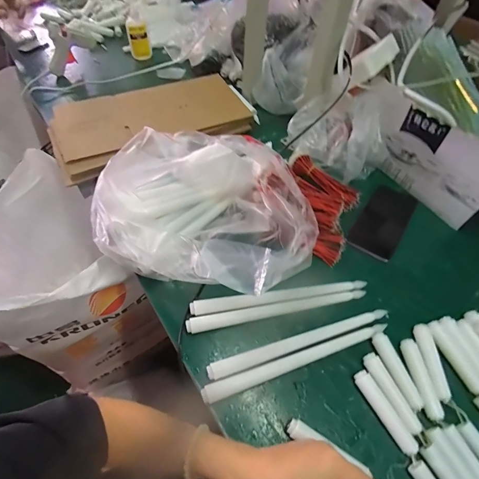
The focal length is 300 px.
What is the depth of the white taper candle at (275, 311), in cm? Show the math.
Edge pixels: (185, 327), (365, 294)
Real span ~ 25.3 cm
Apparent span = sqrt((365 - 185)**2 + (327 - 294)**2) = 183 px
Distance = focal length * real span / apparent span = 300 * 25.3 / 183 = 41.5 cm
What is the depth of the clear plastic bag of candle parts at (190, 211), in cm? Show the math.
Edge pixels: (91, 222), (317, 222)
Real span ~ 33.6 cm
Apparent span = 317 - 91 = 226 px
Distance = focal length * real span / apparent span = 300 * 33.6 / 226 = 44.6 cm
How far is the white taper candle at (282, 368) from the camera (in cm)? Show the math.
Edge pixels: (202, 397), (385, 327)
Real span ~ 24.6 cm
Apparent span = sqrt((385 - 202)**2 + (397 - 327)**2) = 196 px
Distance = focal length * real span / apparent span = 300 * 24.6 / 196 = 37.7 cm
